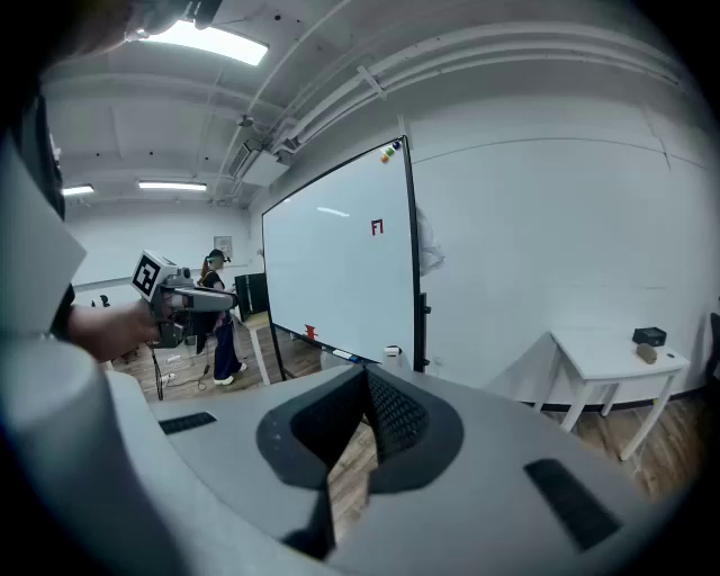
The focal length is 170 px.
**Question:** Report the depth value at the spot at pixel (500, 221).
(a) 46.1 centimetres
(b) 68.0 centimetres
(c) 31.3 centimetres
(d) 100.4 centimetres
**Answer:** (d) 100.4 centimetres

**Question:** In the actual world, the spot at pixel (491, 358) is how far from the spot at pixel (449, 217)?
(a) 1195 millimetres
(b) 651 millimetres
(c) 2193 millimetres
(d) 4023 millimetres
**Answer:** (a) 1195 millimetres

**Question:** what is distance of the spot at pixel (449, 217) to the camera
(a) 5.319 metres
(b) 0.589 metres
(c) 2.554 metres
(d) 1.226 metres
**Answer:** (d) 1.226 metres

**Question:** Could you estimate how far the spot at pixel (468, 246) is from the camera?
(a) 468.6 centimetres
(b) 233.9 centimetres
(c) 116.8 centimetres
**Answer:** (c) 116.8 centimetres

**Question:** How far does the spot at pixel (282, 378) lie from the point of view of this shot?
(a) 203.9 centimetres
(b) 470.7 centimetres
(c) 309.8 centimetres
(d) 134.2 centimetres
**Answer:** (d) 134.2 centimetres

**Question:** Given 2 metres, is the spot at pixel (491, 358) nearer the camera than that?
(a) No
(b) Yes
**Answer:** (b) Yes

